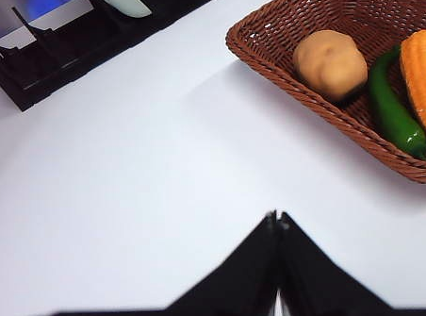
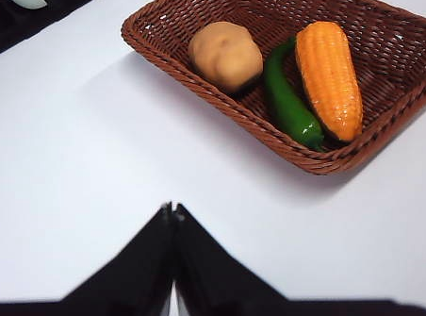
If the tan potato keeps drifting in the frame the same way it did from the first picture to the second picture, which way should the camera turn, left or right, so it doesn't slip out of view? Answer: Left
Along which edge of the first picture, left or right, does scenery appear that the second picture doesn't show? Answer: Left
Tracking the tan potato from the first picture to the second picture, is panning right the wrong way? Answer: Yes
